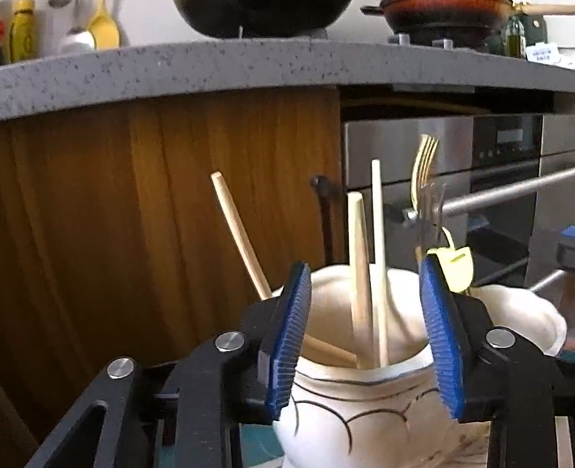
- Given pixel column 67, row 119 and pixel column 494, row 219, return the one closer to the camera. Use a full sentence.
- Between pixel column 494, row 219 and pixel column 67, row 119, the nearer to the camera turns out to be pixel column 67, row 119.
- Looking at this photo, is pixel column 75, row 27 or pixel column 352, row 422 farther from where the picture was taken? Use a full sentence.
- Of pixel column 75, row 27 and pixel column 352, row 422, the camera is farther from pixel column 75, row 27.
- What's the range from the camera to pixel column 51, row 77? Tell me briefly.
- Pixel column 51, row 77 sits 9.6 inches from the camera.
